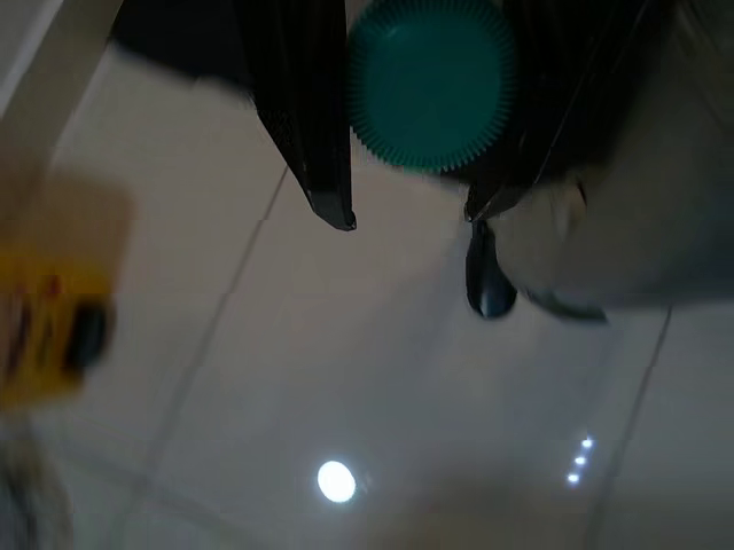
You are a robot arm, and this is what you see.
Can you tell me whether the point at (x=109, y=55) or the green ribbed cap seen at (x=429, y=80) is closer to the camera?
The green ribbed cap seen at (x=429, y=80).
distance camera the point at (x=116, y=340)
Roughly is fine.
About 633 mm.
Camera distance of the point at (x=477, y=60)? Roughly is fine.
About 71 mm.
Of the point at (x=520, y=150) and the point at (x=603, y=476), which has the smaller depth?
The point at (x=520, y=150).
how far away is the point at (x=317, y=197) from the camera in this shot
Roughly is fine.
About 89 mm.
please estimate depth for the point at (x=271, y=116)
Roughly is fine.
About 74 mm.
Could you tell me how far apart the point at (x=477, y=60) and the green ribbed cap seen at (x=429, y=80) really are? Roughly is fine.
About 8 mm.
